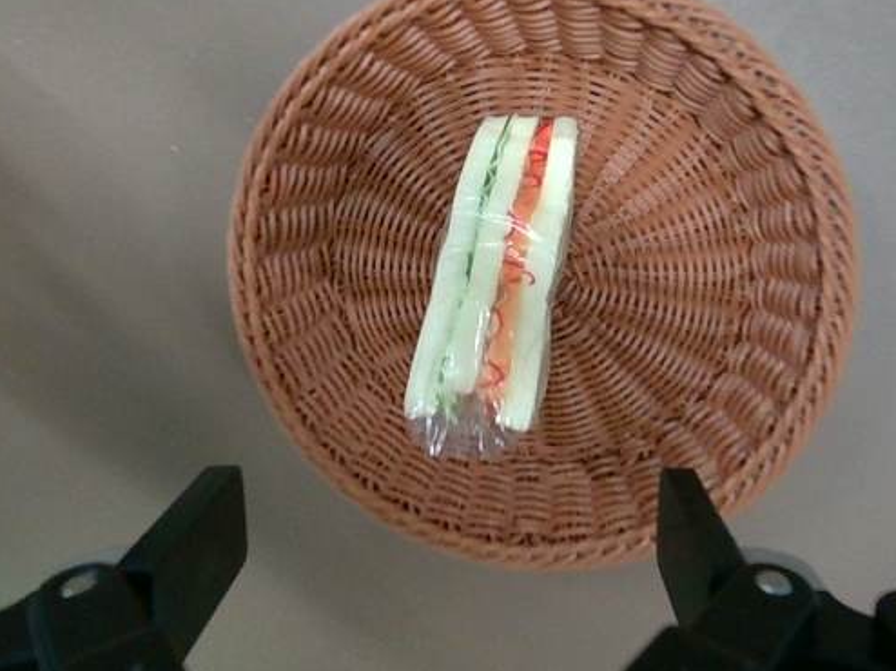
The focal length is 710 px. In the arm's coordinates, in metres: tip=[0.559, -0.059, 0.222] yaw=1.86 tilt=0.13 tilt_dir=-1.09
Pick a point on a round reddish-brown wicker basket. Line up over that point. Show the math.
Round reddish-brown wicker basket: pixel (740, 151)
Going straight down, the gripper lands at: (511, 334)
Error right in the picture ~ 0.099 m
Error up in the picture ~ 0.066 m
Picture right, in the arm's axes = (cos(yaw), sin(yaw)) = (cos(1.86), sin(1.86)) = (-0.285, 0.958)
Picture up, in the arm's axes = (-sin(yaw), cos(yaw)) = (-0.958, -0.285)
Move = error right * picture right + error up * picture up = 0.099 * (-0.285, 0.958) + 0.066 * (-0.958, -0.285) = (-0.091, 0.076) m
Target = tip + move = (0.559, -0.059) + (-0.091, 0.076) = (0.468, 0.017) m
Distance to move = sqrt((-0.091)**2 + 0.076**2) = 0.119 m
Lined up to begin with (within 0.02 m)? 0.119 >= 0.02, so no
